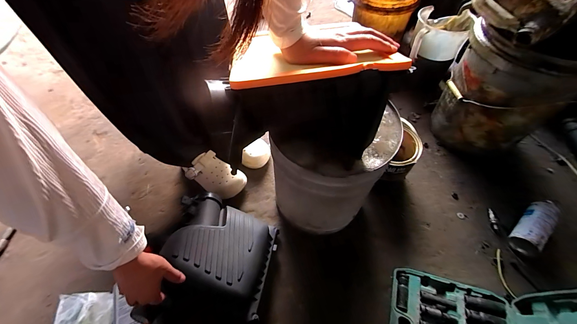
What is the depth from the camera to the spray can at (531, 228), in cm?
65.1
